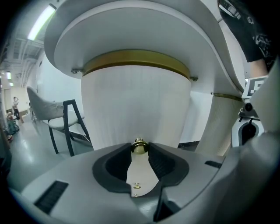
Give me the depth of the small gold knob located at (x=139, y=144). No need to be exact. Say it as you would aloud.
ten centimetres
Give me the depth of the spot at pixel (x=159, y=167). No need to be exact. Say it as you would aloud.
seven centimetres
Give me the depth of the spot at pixel (x=160, y=162). No need to be exact. Say it as you would aloud.
seven centimetres
Give me the depth of the spot at pixel (x=80, y=132). No need to be exact. Say it as you would aloud.
seventy-seven centimetres
Give me the depth of the spot at pixel (x=146, y=105). No need to be exact. Say it as you would aloud.
ten centimetres
Give me the depth of the spot at pixel (x=161, y=162). No need to be exact. Say it as you would aloud.
seven centimetres
